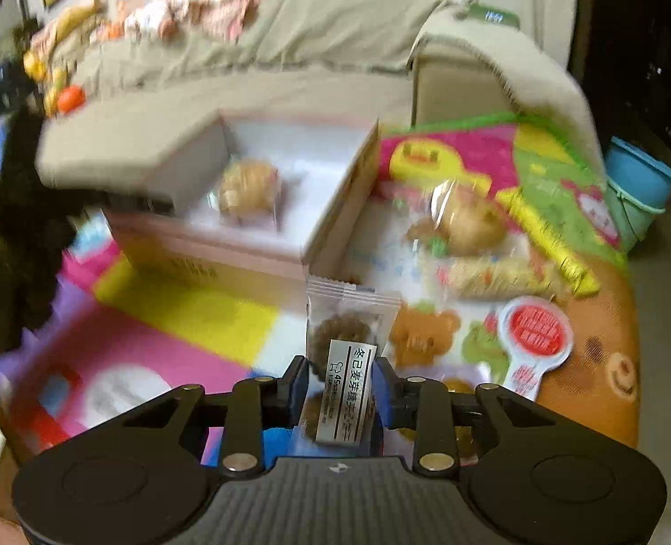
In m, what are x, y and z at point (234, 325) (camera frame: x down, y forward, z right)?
(0.039, 0.235, -0.074)

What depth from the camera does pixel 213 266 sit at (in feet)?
0.747

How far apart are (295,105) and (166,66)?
2.801 feet

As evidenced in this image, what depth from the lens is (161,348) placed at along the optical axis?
22.0 centimetres

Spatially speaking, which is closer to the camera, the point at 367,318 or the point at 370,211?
the point at 367,318

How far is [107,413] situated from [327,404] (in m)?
0.174

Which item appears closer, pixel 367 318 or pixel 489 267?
pixel 367 318

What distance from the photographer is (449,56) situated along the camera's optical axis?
35.3cm

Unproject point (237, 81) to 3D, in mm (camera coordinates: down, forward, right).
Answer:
(-571, 848, -292)

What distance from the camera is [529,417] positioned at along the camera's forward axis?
69 mm

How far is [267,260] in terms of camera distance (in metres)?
0.203

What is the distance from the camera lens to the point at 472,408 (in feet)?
0.260

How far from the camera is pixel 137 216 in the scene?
0.741 feet

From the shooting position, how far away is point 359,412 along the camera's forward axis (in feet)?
0.424

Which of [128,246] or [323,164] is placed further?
[323,164]

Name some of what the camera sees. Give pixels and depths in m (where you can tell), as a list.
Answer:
- red-and-white spoon-shaped packet (536, 337): 0.198 m
- clear cookie packet (348, 341)
- bun (249, 191): 0.284 m
- blue bucket (638, 180)

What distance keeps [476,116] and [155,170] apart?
0.396 meters

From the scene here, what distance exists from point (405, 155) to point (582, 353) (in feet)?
0.953
